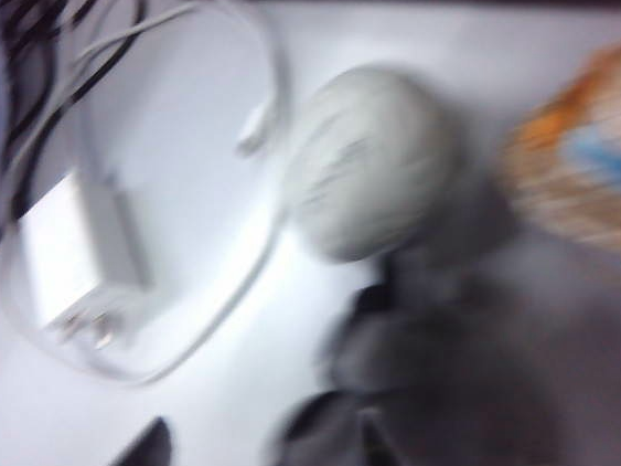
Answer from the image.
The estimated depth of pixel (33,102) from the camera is 34.4 cm.
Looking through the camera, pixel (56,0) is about 35.5 cm away.
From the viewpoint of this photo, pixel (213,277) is 23.5 cm away.
